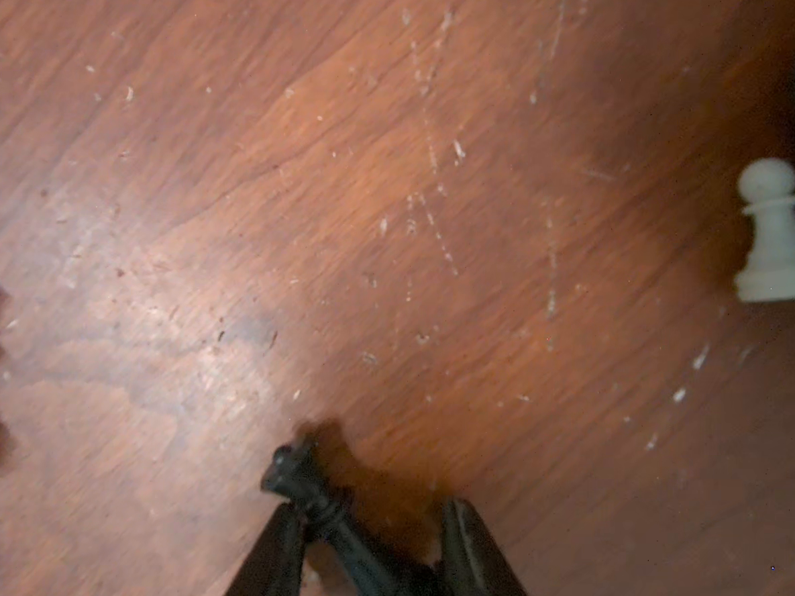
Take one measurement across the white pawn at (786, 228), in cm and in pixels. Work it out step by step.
True span ≈ 2.4 cm
Edge pixels: (780, 160), (793, 298)
Span in pixels = √((793 - 780)² + (298 - 160)²) = 139 px
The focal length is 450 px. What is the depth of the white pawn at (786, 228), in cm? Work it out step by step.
Distance from the camera = focal length · true span / span in pixels = 450 · 2.4 / 139 = 7.8 cm
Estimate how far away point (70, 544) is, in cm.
10.0
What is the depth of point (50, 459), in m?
0.097
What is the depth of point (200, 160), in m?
0.090
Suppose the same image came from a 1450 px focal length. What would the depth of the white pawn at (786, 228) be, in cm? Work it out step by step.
Distance from the camera = focal length · true span / span in pixels = 1450 · 2.4 / 139 = 25.0 cm
